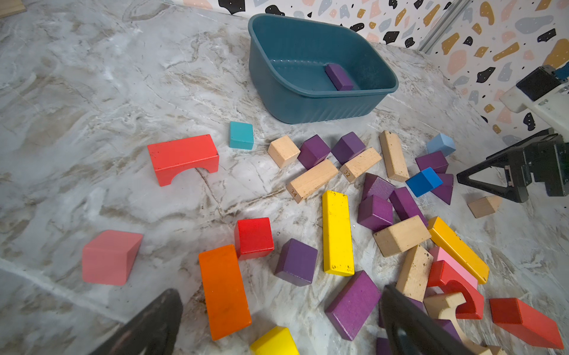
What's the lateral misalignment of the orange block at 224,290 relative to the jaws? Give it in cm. The side-to-side move that centers the gripper on the orange block at 224,290 is 4.4 centimeters to the left.
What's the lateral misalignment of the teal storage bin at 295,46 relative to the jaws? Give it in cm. The side-to-side move that centers the gripper on the teal storage bin at 295,46 is 2.4 centimeters to the right.
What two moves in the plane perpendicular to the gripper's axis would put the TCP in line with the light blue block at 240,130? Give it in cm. Aligning the claw with the light blue block at 240,130 in gripper coordinates takes 5.1 centimeters to the left and 3.1 centimeters up.
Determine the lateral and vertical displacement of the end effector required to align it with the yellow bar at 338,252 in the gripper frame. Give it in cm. To line the gripper up with the yellow bar at 338,252 in its own frame, it should move 6.0 centimeters to the right and 7.0 centimeters down.
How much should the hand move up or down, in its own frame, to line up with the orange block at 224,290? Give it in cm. The up/down offset of the orange block at 224,290 from the tool axis, in the gripper frame, is 5.0 centimeters down.
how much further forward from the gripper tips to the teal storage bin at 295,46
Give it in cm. Along the tool axis, the teal storage bin at 295,46 sits beyond the tool tip by 35.7 centimeters.
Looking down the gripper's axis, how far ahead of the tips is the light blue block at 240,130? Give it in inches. Moving straight along its axis, the tool tip reaches the level of the light blue block at 240,130 after 7.1 inches.
